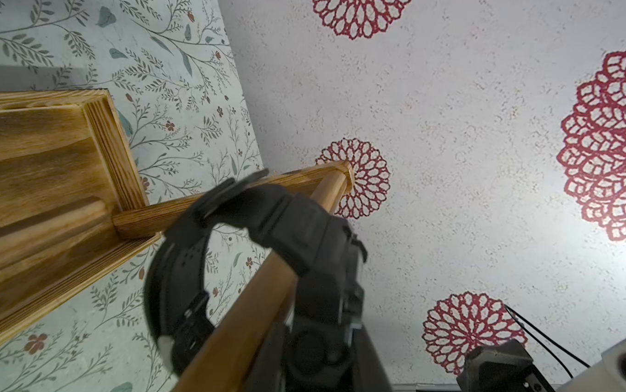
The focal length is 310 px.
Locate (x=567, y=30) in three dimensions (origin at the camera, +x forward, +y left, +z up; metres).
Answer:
(0.482, -0.430, 0.261)

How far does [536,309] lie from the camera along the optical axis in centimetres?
63.8

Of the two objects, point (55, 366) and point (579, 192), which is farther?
point (579, 192)

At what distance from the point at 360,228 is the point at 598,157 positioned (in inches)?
18.01

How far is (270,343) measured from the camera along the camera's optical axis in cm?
8.4

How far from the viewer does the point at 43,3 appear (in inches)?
11.15

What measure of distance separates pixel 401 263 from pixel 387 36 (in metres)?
0.452

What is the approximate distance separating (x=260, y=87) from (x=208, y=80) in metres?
0.187

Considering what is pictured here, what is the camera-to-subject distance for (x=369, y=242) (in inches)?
27.96

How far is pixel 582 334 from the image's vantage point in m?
0.625

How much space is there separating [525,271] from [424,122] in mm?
346

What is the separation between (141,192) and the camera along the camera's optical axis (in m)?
0.338

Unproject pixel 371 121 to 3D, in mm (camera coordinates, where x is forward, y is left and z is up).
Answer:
(628, -122, 147)

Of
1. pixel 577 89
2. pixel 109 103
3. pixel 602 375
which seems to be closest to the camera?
pixel 602 375

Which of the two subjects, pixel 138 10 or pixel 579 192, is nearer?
pixel 138 10

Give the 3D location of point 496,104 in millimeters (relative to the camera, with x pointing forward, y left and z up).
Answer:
(548, -341, 159)

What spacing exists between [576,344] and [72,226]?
0.862 metres

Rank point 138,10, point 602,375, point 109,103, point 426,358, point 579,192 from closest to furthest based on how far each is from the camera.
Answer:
point 602,375, point 109,103, point 138,10, point 579,192, point 426,358

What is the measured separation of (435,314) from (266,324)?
0.715 metres

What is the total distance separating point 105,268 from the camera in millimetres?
289

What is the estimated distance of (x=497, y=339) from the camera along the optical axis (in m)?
0.684

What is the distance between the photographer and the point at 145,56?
38.6 centimetres
